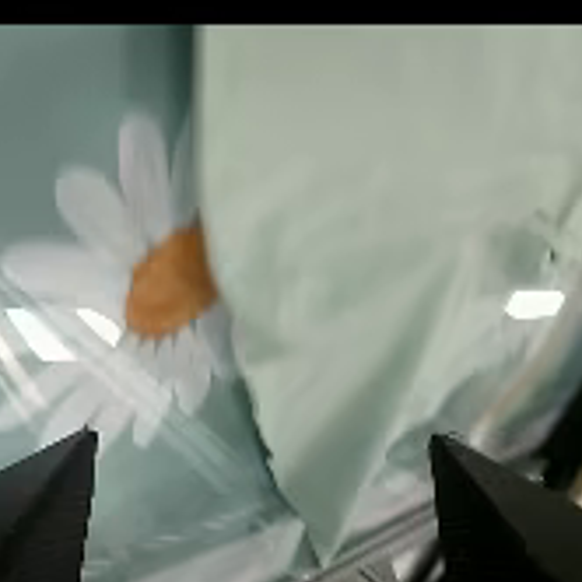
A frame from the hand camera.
Pixel (485, 187) from pixel (22, 383), distance? I need it in cm. Tell me briefly.
Pixel (485, 187) and pixel (22, 383) sit about 21.8 centimeters from each other.
In this picture, how far from the camera is pixel (141, 310)? I need it in cm. Tell me briefly.
Relative to the camera, pixel (141, 310) sits at a depth of 23.3 centimeters.
What's the depth of pixel (166, 548) in this frame? I need it in cm. Tell me briefly.
From where the picture was taken, pixel (166, 548) is about 32.1 centimeters away.
I'd like the distance from the camera to pixel (22, 383). I need it in cm. Tell me briefly.
Along the camera's viewing axis, pixel (22, 383) is 21.2 centimeters out.
what's the real distance pixel (141, 310) to pixel (106, 404)
I need it in cm. Tell me briefly.
The distance from pixel (141, 310) to pixel (106, 404) is 3.2 centimeters.
